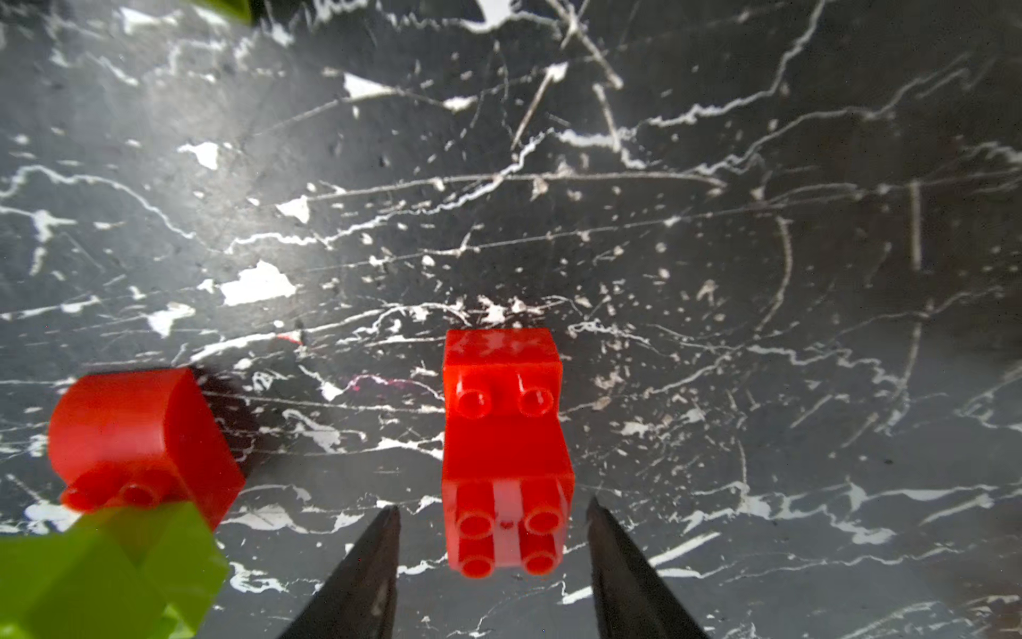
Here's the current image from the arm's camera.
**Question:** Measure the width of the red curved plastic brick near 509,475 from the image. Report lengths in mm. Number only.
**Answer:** 31

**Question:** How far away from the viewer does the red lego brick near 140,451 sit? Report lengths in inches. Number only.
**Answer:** 3.9

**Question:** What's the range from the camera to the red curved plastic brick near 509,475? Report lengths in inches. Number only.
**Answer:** 3.3

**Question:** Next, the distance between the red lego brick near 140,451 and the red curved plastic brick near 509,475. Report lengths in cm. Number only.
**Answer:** 10.2

